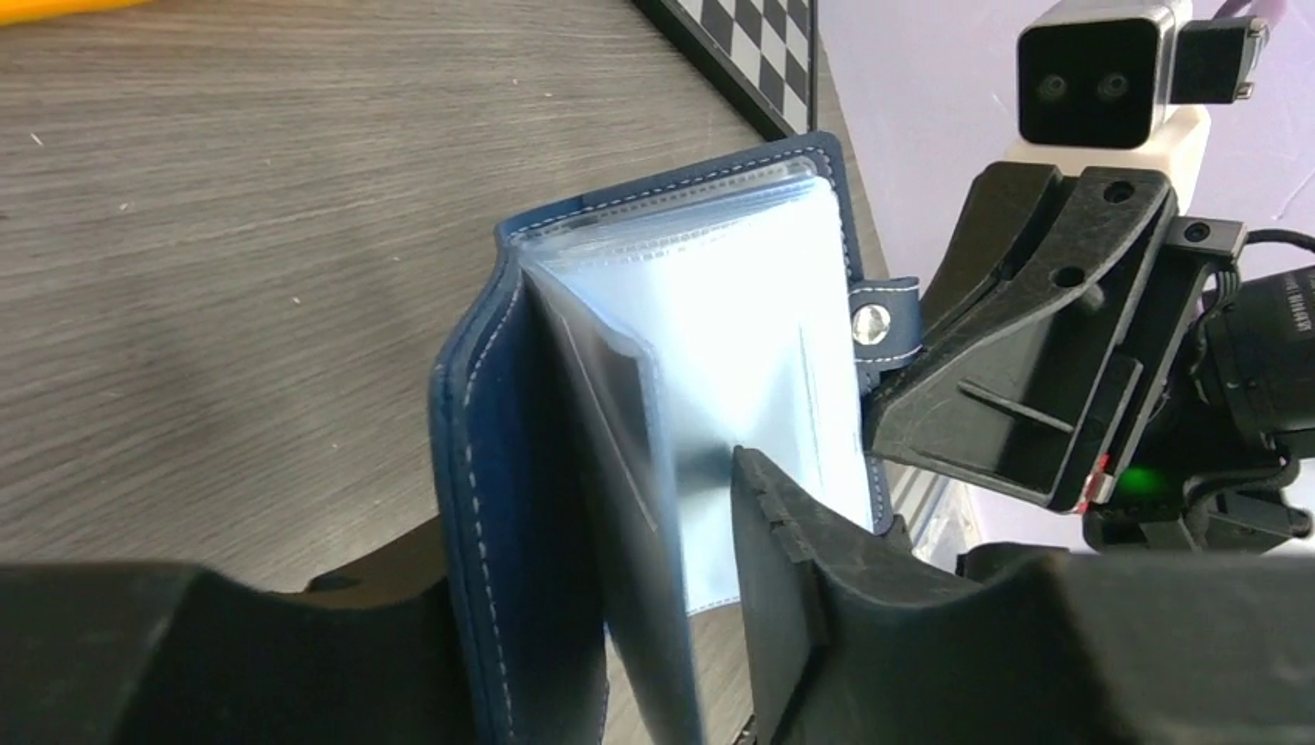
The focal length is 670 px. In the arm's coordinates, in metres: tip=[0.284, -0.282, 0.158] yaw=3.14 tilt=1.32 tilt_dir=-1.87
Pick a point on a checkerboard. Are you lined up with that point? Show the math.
Checkerboard: pixel (755, 30)
Going straight down, the gripper lands at: (643, 456)
Error right in the picture ≈ 0.235 m
Error up in the picture ≈ 0.366 m
Picture right, in the arm's axes = (cos(yaw), sin(yaw)) = (cos(3.14), sin(3.14)) = (-1.000, 0.002)
Picture up, in the arm's axes = (-sin(yaw), cos(yaw)) = (-0.002, -1.000)
Move = error right × picture right + error up × picture up = 0.235 × (-1.000, 0.002) + 0.366 × (-0.002, -1.000) = (-0.236, -0.366) m
Goal = tip + move = (0.284, -0.282) + (-0.236, -0.366) = (0.048, -0.648) m
Distance to move = √((-0.236)² + (-0.366)²) = 0.435 m
Lined up (within 0.02 m)? 0.435 ≥ 0.02, so no
